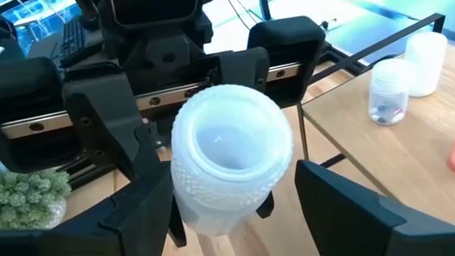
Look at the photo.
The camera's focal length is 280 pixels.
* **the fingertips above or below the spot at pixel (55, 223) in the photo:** above
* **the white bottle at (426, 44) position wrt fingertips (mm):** right: 194; up: 33; forward: 180
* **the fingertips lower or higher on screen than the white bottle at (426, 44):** lower
